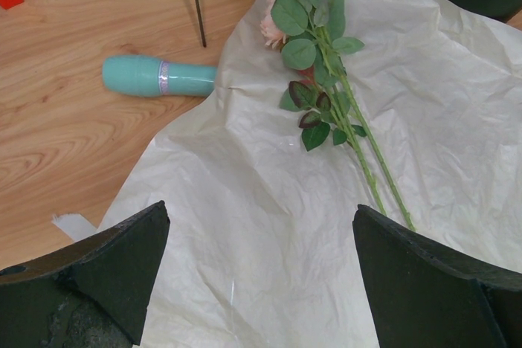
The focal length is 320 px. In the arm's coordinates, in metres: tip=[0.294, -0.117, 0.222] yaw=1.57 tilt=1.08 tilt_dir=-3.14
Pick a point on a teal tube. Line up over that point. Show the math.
Teal tube: pixel (138, 76)
Going straight down, the gripper lands at: (261, 223)
Offset right in the image: about -0.131 m
Offset up in the image: about 0.151 m
Image right, in the arm's axes = (cos(yaw), sin(yaw)) = (cos(1.57), sin(1.57)) = (0.001, 1.000)
Image up, in the arm's axes = (-sin(yaw), cos(yaw)) = (-1.000, 0.001)
Move = offset right * image right + offset up * image up = -0.131 * (0.001, 1.000) + 0.151 * (-1.000, 0.001) = (-0.151, -0.131) m
Goal = tip + move = (0.294, -0.117) + (-0.151, -0.131) = (0.143, -0.248) m
Length of the move = sqrt((-0.151)^2 + (-0.131)^2) = 0.200 m
Already lined up (within 0.02 m)? 0.200 >= 0.02, so no
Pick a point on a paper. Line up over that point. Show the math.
Paper: pixel (462, 84)
Going straight down, the gripper lands at: (261, 223)
Offset right in the image: about 0.241 m
Offset up in the image: about 0.168 m
Image right, in the arm's axes = (cos(yaw), sin(yaw)) = (cos(1.57), sin(1.57)) = (0.001, 1.000)
Image up, in the arm's axes = (-sin(yaw), cos(yaw)) = (-1.000, 0.001)
Move = offset right * image right + offset up * image up = 0.241 * (0.001, 1.000) + 0.168 * (-1.000, 0.001) = (-0.168, 0.241) m
Goal = tip + move = (0.294, -0.117) + (-0.168, 0.241) = (0.126, 0.124) m
Length of the move = sqrt((-0.168)^2 + 0.241^2) = 0.294 m
Already lined up (within 0.02 m)? 0.294 >= 0.02, so no
